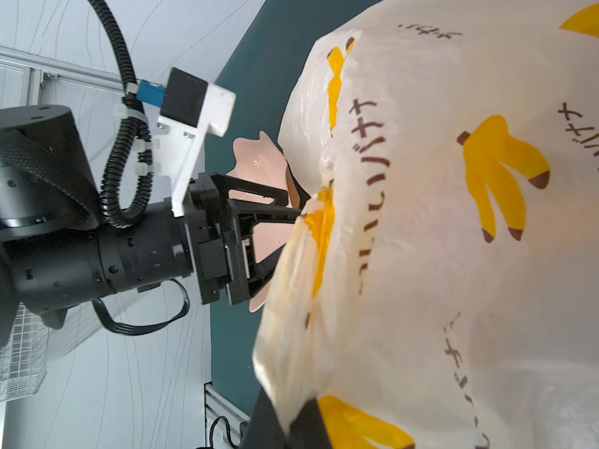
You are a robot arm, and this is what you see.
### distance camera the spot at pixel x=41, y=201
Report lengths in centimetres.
16.7 cm

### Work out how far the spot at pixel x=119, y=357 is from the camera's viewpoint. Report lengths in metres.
0.661 m

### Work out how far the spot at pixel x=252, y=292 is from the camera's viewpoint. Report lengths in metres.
0.217 m

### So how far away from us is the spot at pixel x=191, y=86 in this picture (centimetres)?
18.6 cm

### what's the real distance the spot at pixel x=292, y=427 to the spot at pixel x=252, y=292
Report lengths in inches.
5.8 in

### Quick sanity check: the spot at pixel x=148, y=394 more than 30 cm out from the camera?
yes

